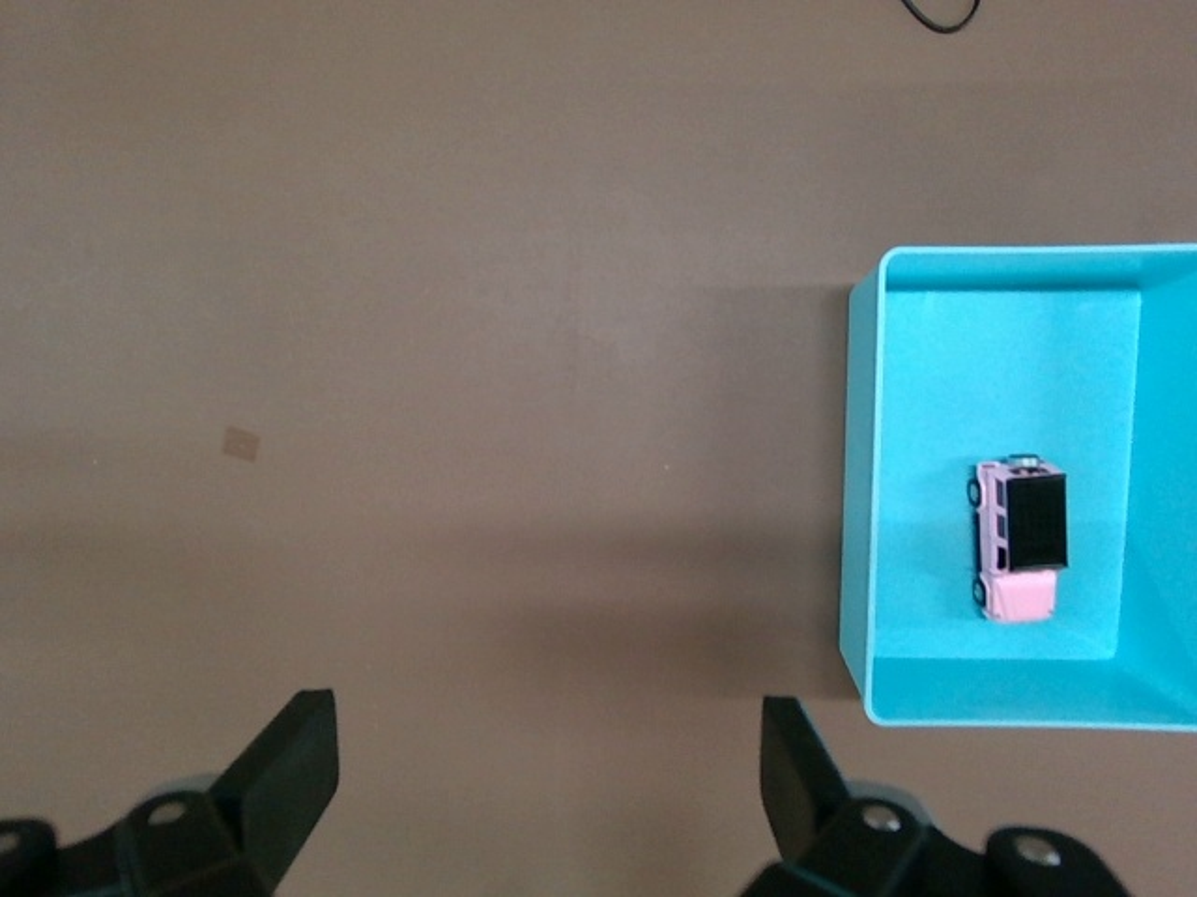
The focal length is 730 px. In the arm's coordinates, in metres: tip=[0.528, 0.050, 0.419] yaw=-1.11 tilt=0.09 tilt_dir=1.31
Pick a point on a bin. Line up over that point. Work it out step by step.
Bin: pixel (859, 490)
Spot straight below the gripper: (619, 494)
Gap right in the picture ≈ 0.174 m
Gap up in the picture ≈ 0.007 m
Picture right, in the arm's axes = (cos(yaw), sin(yaw)) = (cos(-1.11), sin(-1.11)) = (0.445, -0.896)
Picture up, in the arm's axes = (-sin(yaw), cos(yaw)) = (0.896, 0.445)
Move = gap right × picture right + gap up × picture up = 0.174 × (0.445, -0.896) + 0.007 × (0.896, 0.445) = (0.084, -0.153) m
Target = tip + move = (0.528, 0.050) + (0.084, -0.153) = (0.612, -0.103) m
Length of the move = √(0.084² + (-0.153)²) = 0.175 m
Lined up before the move (within 0.02 m)? 0.175 ≥ 0.02, so no
